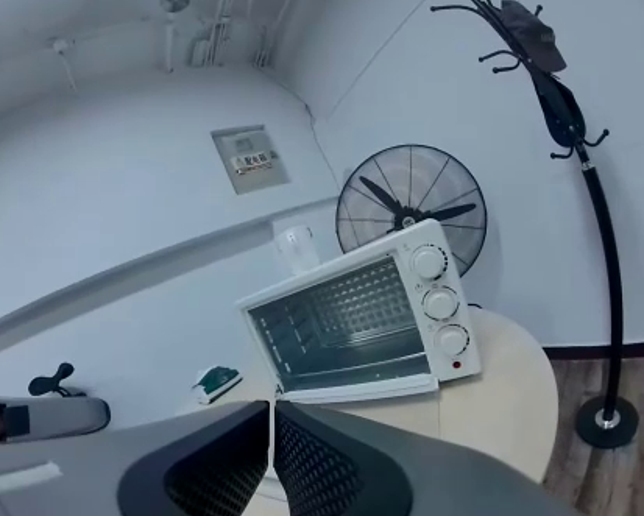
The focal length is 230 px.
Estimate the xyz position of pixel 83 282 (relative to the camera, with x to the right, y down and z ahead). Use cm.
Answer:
(-129.8, 9.6, 89.9)

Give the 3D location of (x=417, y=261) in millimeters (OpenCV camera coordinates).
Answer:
(133, 3, 329)

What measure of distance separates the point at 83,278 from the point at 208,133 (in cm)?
125.1

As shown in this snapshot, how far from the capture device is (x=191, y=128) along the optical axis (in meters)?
1.420

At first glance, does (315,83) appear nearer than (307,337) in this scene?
No

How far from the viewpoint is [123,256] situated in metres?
1.021

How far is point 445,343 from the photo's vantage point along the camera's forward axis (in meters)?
0.324

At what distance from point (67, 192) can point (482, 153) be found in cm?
230.6

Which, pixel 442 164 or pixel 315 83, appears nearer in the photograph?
pixel 442 164

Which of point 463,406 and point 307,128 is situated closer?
point 463,406

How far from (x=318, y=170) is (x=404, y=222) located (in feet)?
3.122

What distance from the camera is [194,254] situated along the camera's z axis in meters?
1.356

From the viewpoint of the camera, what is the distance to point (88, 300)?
37.41 inches

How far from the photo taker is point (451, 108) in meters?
1.160

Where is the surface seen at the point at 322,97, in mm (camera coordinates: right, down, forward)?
(39, -1314, 1799)

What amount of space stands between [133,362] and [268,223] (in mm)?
1262

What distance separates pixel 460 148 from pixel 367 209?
630mm

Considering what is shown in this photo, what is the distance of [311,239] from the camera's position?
47.7 centimetres

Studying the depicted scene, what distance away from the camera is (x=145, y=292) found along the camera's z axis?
1.149 metres

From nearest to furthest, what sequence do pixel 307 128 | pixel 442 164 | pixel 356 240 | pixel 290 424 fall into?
pixel 290 424 → pixel 442 164 → pixel 356 240 → pixel 307 128

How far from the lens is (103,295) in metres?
1.009

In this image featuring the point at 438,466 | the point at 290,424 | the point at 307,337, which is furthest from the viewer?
the point at 307,337

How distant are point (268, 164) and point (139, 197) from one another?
916 millimetres
